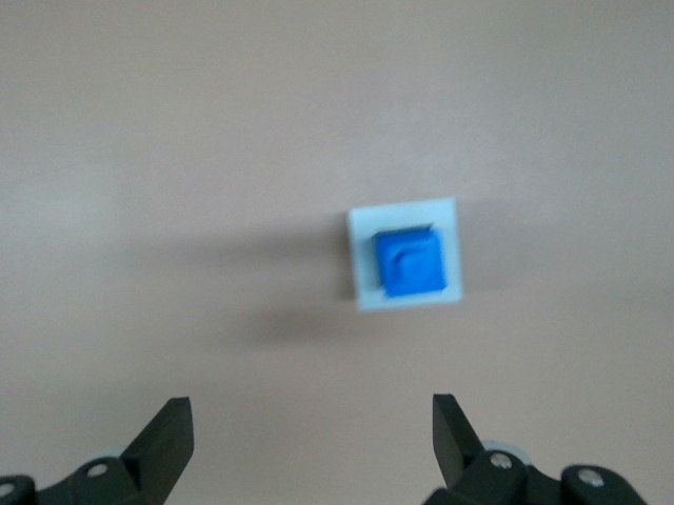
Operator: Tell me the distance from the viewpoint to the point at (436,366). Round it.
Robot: 43 cm.
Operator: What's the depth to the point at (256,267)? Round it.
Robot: 44 cm.
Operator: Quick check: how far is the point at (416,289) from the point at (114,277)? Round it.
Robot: 34 cm.
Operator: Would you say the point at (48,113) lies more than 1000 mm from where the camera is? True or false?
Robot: False.
